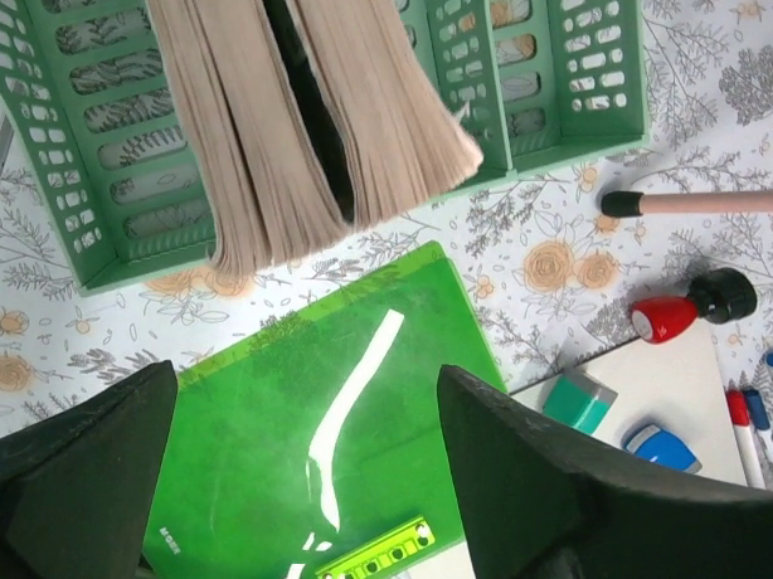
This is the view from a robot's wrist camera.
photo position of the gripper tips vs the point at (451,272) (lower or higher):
lower
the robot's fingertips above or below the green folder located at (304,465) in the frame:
above
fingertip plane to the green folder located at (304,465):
0.098 m
